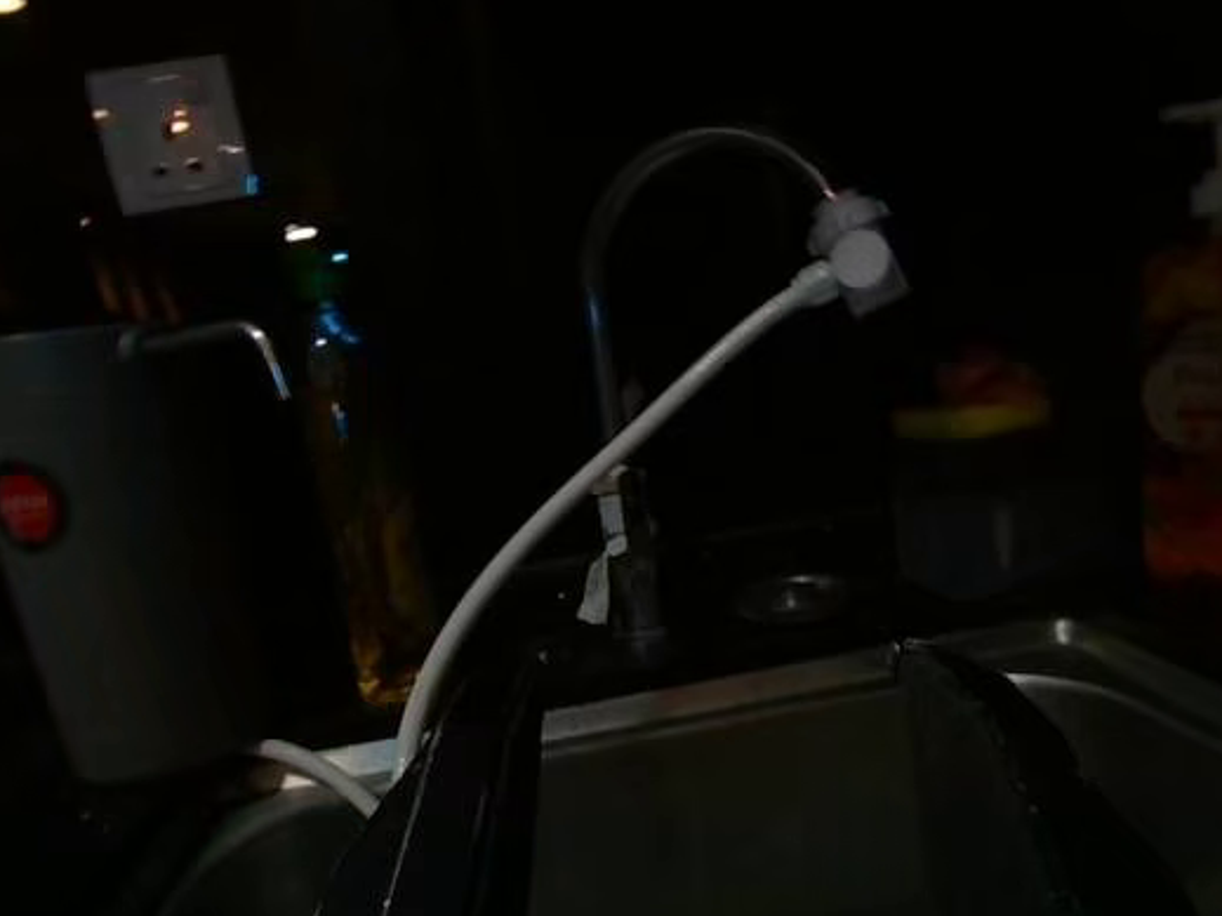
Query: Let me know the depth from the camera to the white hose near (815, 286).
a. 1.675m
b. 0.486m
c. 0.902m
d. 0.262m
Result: b
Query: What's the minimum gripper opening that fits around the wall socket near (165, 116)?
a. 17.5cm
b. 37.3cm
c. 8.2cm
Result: c
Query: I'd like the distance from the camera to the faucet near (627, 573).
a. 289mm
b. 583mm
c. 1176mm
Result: b
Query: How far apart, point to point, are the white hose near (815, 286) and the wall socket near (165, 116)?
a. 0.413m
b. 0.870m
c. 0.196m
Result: a
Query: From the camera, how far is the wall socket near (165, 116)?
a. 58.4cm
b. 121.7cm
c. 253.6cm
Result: a
